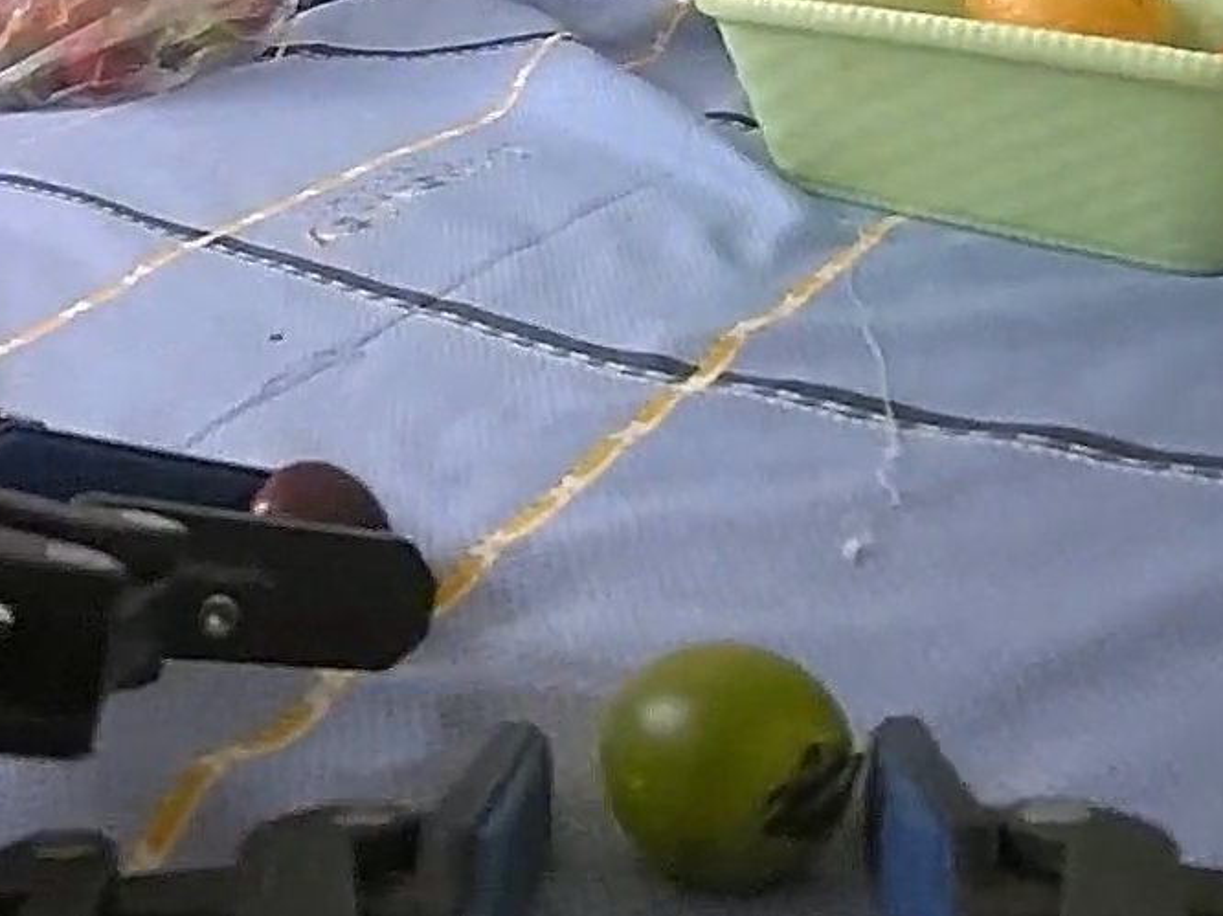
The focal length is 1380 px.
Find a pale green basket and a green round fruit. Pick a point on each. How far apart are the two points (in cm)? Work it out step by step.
Pale green basket: pixel (1027, 136), depth: about 30.7 cm
Green round fruit: pixel (724, 762), depth: about 13.3 cm
Offset in the image plane: about 12.6 cm
Depth offset = 30.7 - 13.3 = 17.4 cm
Straight-line distance = sqrt(offset in the image plane^2 + depth offset^2) = sqrt(12.6^2 + 17.4^2) = 21.5 cm
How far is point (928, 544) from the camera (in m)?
0.216
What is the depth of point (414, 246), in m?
0.338
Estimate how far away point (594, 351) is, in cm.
28.1
